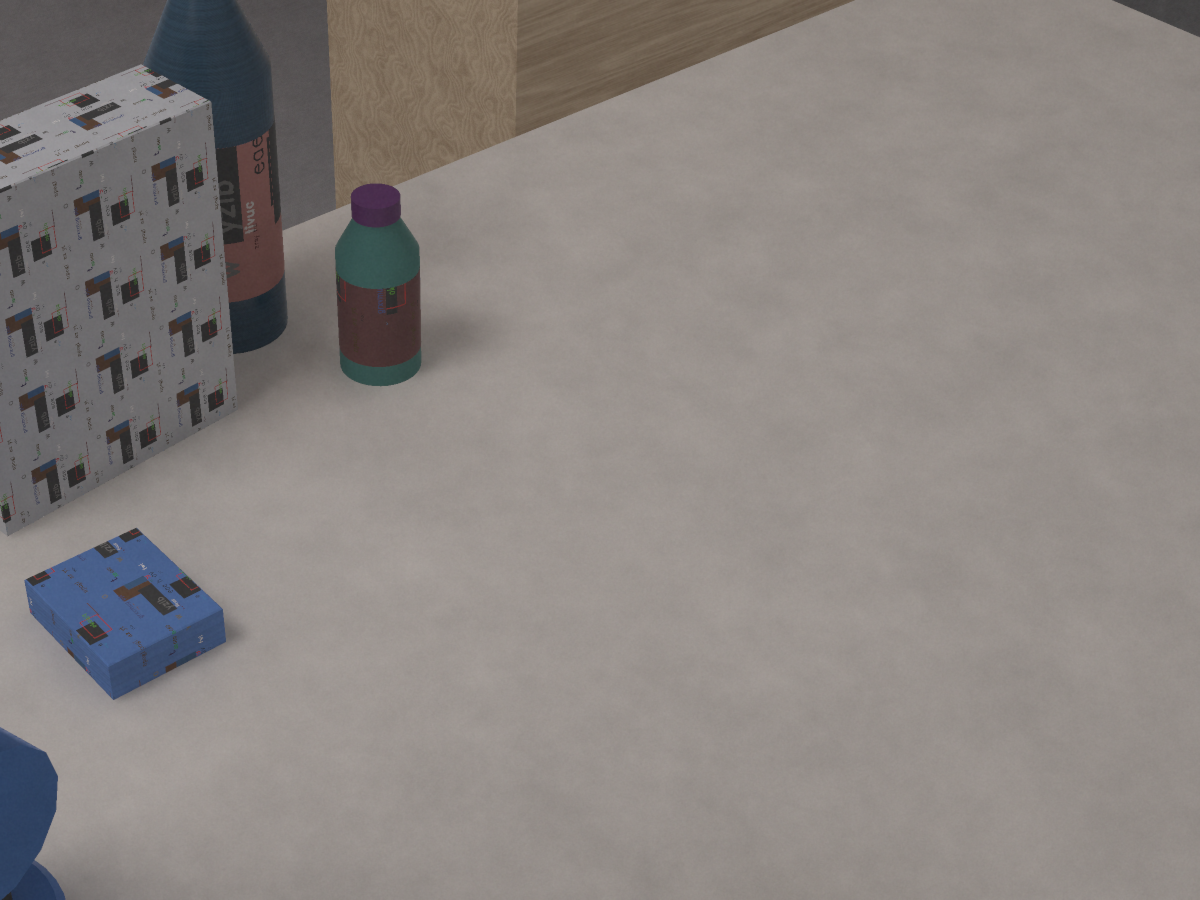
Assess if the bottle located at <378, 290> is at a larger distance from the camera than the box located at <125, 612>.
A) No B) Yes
B
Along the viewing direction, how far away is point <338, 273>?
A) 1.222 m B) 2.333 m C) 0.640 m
A
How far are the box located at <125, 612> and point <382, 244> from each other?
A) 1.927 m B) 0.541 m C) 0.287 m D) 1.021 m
C
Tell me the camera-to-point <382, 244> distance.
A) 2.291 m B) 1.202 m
B
